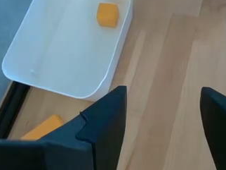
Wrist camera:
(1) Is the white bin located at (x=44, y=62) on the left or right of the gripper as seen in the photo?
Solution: Left, as far as I can tell.
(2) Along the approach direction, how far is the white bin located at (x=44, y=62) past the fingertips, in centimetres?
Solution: 26.9cm or so.
